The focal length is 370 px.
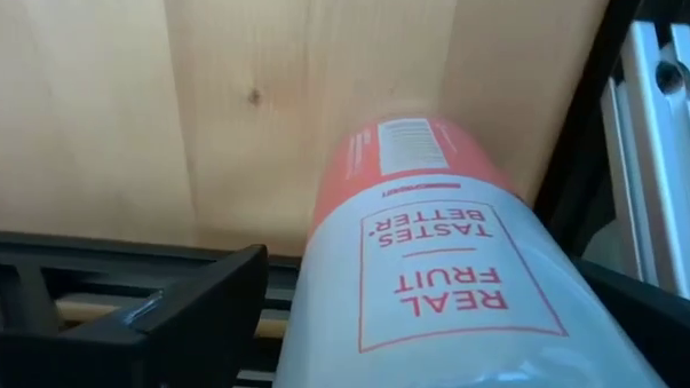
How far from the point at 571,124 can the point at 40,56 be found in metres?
0.190

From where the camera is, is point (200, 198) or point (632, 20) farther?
point (200, 198)

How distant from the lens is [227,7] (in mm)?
120

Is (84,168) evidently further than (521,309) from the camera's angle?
Yes

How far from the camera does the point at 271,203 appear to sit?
0.512ft

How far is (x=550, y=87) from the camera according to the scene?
12.8 centimetres

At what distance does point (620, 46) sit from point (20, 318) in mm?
235

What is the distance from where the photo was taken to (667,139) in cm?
10.7

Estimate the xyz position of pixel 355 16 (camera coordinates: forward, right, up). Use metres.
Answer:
(0.120, 0.003, 0.057)

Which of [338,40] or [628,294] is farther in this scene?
[338,40]

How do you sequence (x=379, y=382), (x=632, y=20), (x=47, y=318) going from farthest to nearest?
(x=47, y=318) > (x=632, y=20) > (x=379, y=382)

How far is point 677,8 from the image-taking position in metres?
0.111

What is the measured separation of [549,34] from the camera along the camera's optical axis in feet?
0.393

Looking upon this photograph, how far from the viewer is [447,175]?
0.089 metres

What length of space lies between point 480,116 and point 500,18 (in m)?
0.032

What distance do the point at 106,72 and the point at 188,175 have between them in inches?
1.78

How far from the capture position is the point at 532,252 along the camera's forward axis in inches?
2.77

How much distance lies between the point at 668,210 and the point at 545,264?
0.061m

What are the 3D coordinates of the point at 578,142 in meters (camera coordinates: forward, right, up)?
(0.133, 0.086, 0.019)

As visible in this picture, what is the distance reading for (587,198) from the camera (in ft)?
0.462

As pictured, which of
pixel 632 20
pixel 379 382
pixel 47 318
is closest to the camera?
pixel 379 382

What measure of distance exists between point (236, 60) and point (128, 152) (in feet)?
0.195

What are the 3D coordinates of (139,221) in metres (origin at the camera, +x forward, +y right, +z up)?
(0.163, -0.090, -0.012)
